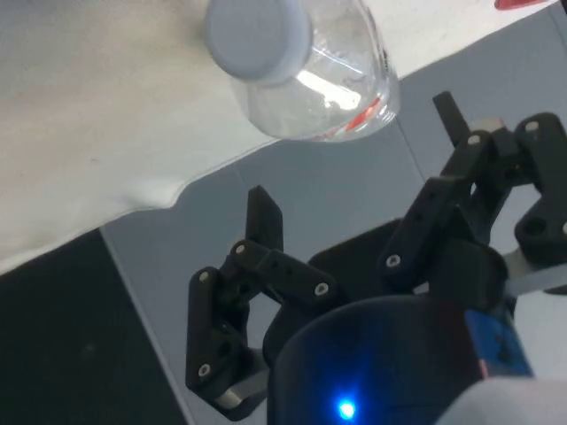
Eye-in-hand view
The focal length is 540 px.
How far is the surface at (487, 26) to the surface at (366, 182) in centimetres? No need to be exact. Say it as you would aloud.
sixty centimetres
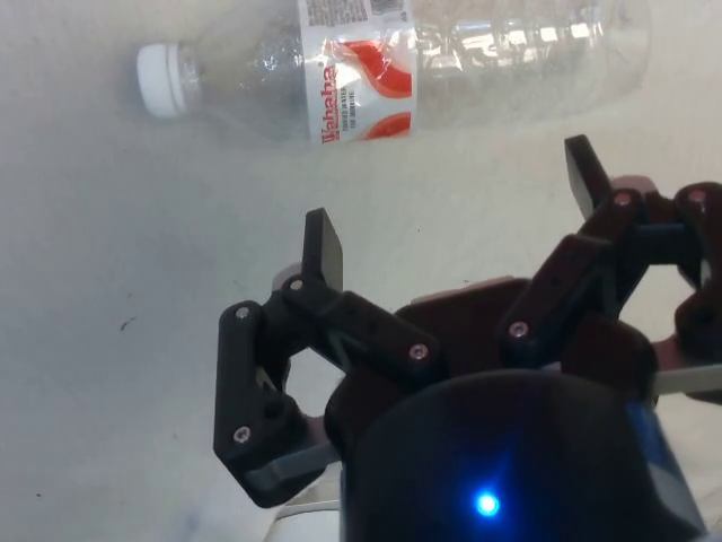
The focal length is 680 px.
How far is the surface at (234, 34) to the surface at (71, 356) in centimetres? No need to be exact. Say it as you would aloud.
twenty-six centimetres
